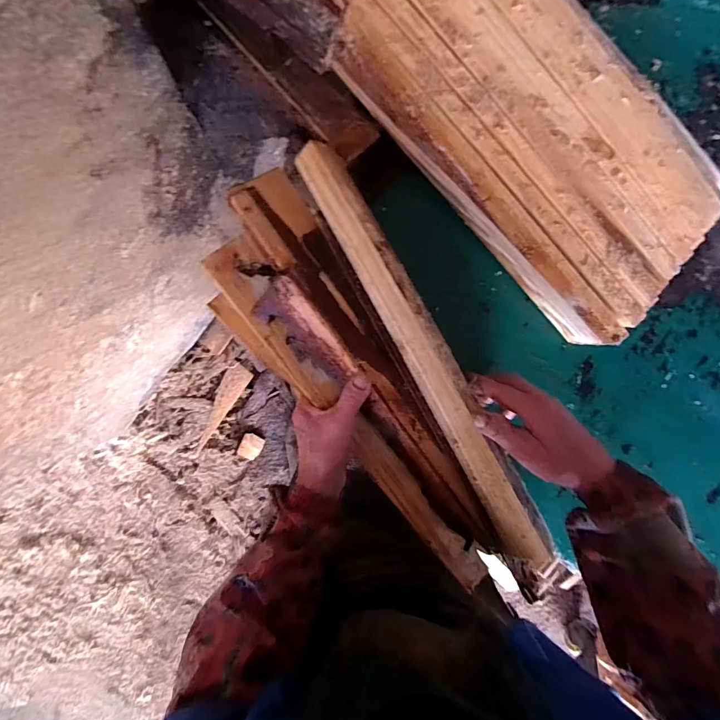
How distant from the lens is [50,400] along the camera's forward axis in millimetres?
698

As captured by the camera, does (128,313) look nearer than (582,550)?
No

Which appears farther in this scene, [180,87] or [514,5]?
[180,87]

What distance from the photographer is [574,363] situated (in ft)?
1.75

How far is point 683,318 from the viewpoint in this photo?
547 mm

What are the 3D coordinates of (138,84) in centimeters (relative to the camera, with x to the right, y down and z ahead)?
(-21.9, -27.2, 40.2)

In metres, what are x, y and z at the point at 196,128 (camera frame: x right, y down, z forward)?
(-0.211, -0.296, 0.527)

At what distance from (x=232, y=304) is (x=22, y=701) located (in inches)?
63.57

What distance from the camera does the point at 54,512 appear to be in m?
1.28

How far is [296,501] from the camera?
1.338ft

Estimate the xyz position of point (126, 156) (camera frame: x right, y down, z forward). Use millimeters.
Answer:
(-262, -227, 456)

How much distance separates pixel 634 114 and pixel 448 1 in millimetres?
219

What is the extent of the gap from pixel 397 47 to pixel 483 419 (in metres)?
0.37

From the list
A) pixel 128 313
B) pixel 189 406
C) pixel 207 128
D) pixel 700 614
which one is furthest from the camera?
pixel 189 406

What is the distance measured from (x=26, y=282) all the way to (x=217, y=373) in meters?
0.82

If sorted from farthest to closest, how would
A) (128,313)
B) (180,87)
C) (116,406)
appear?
(116,406) > (128,313) > (180,87)

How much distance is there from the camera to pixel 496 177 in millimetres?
427

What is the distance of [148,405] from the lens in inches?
47.43

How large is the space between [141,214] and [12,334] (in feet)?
0.71

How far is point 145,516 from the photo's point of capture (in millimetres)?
1294

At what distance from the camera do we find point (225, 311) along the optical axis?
446mm

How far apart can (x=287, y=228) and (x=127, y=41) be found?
8.17 inches

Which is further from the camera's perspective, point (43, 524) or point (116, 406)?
point (43, 524)
